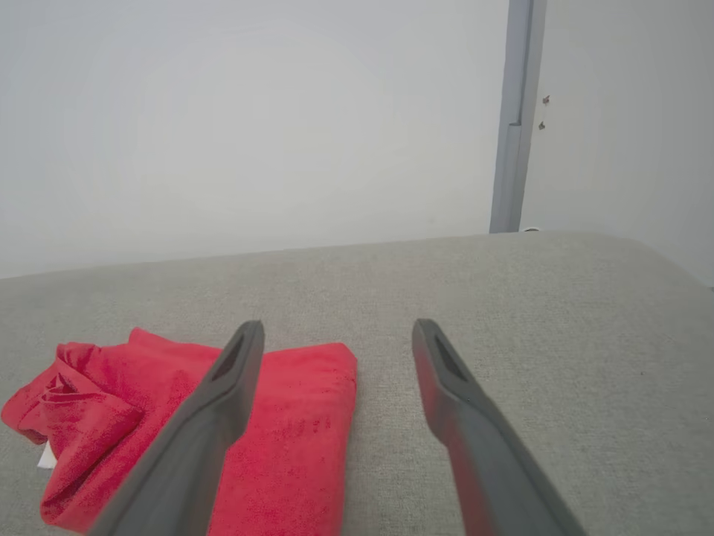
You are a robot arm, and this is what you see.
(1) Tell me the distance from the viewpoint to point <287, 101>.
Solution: The depth is 579 millimeters.
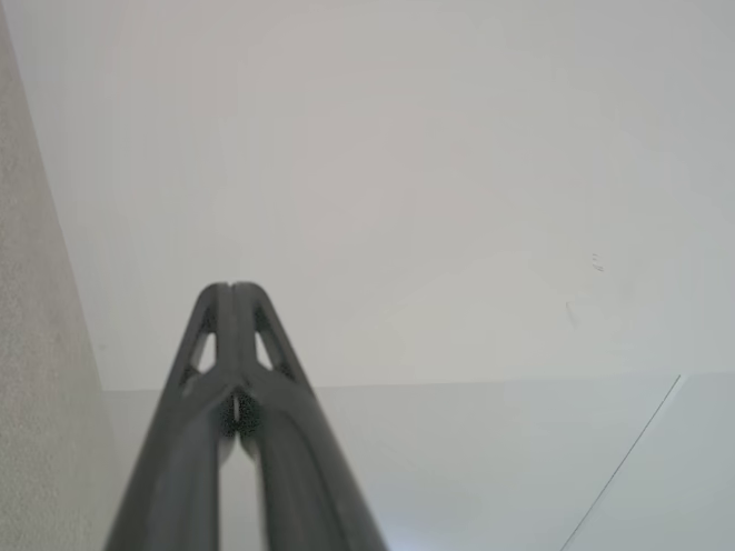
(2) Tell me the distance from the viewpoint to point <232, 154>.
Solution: The depth is 613 millimeters.
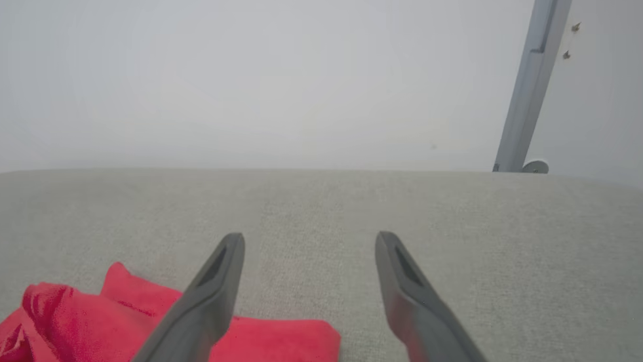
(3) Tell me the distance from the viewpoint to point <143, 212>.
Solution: The depth is 378 millimeters.
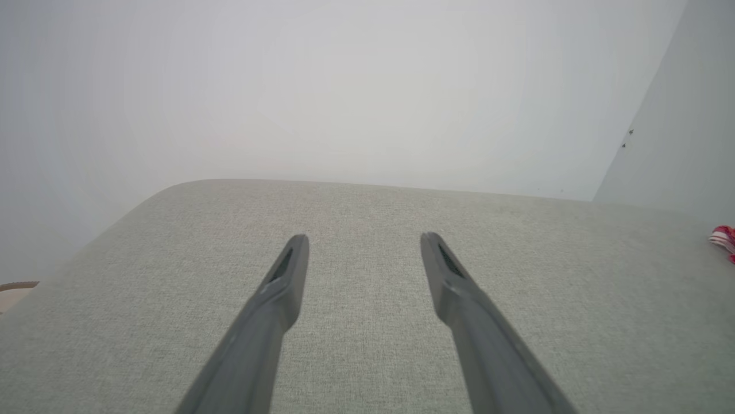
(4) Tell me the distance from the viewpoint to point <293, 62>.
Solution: The depth is 584 millimeters.
